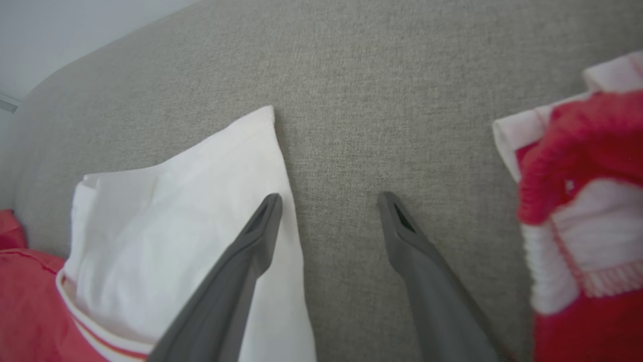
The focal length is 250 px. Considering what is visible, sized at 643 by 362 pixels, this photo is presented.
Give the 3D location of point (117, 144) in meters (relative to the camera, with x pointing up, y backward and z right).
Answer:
(0.026, -0.177, -0.149)

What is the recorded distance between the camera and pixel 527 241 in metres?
0.065

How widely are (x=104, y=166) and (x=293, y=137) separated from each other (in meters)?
0.154

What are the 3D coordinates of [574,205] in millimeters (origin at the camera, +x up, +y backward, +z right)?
(-6, -61, 64)

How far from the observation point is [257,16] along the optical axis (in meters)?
0.166

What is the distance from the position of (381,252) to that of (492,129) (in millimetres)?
61

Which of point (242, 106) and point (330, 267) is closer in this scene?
point (330, 267)

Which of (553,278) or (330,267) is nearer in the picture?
(553,278)

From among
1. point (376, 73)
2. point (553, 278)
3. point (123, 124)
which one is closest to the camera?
point (553, 278)

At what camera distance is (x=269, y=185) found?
0.393 ft

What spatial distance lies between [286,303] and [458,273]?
66 mm

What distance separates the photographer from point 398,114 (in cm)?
10.5

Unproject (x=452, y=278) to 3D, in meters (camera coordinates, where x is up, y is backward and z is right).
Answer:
(-0.026, -0.067, 0.035)

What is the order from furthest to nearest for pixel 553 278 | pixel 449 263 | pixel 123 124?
pixel 123 124 > pixel 449 263 > pixel 553 278

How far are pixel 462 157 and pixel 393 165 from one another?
0.082ft

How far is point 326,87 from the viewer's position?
0.405 ft

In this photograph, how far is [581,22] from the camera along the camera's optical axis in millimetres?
90

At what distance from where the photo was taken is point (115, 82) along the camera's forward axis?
20.7 cm

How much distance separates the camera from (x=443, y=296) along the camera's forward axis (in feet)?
0.205

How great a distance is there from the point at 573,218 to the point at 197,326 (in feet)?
0.313

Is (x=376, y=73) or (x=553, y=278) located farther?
(x=376, y=73)

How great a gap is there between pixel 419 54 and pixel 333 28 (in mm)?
52

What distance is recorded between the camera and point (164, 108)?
0.550ft
